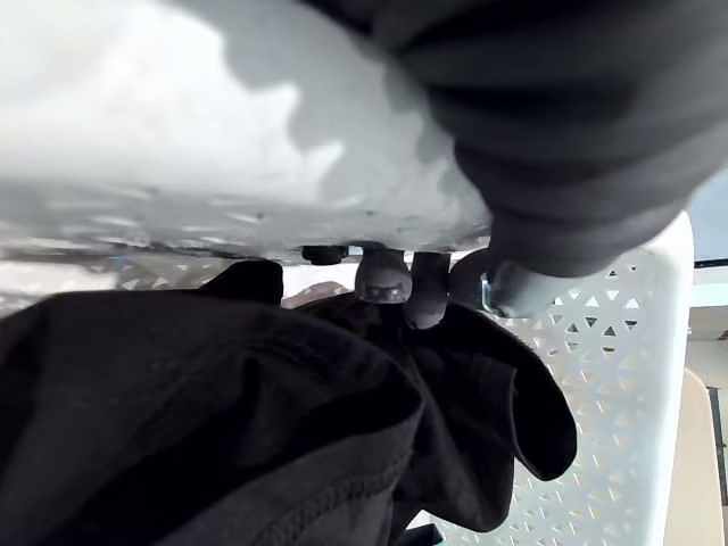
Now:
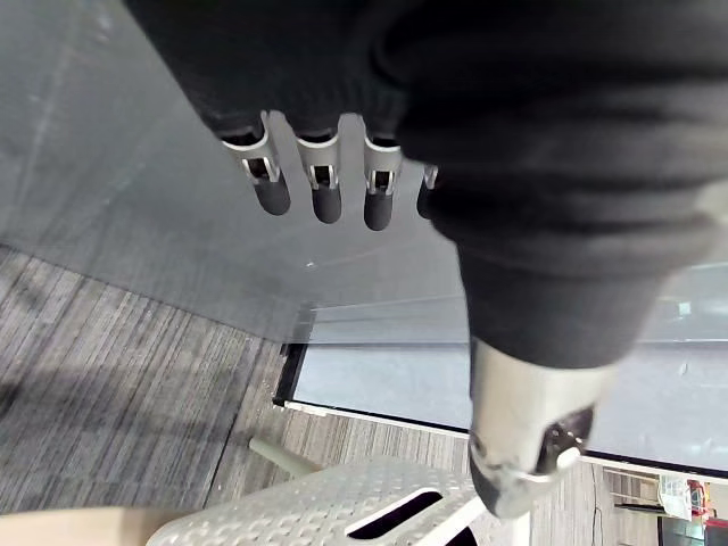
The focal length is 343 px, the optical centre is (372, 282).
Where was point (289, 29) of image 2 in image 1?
moved
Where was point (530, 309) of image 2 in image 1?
on the gripper
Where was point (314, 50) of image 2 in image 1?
moved
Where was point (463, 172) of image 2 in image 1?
on the gripper
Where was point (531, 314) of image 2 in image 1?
on the gripper
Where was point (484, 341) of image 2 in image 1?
on the gripper
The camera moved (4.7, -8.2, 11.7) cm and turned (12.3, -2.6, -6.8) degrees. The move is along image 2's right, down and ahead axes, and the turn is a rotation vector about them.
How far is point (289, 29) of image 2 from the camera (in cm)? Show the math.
In image 1: it moved, so can't triangulate
Depth by eye ≈ 5.7 cm
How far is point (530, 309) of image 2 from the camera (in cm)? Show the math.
In image 1: it moves with the camera, so can't triangulate
Depth by eye ≈ 7.0 cm
